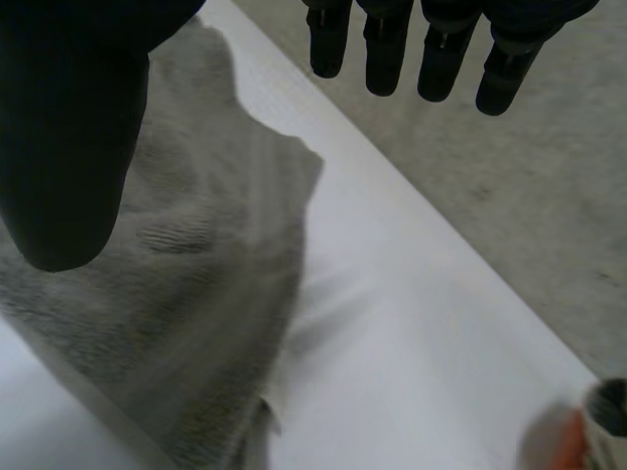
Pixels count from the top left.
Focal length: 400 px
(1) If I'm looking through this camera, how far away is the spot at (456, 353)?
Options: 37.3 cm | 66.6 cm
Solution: 37.3 cm
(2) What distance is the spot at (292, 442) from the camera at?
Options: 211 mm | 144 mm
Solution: 211 mm
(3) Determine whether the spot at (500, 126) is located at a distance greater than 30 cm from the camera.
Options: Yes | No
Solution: Yes
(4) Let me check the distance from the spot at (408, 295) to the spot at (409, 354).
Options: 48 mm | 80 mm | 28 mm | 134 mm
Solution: 80 mm
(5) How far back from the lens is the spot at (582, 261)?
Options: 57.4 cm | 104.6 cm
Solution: 57.4 cm
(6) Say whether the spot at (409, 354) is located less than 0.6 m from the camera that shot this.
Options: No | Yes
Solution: Yes
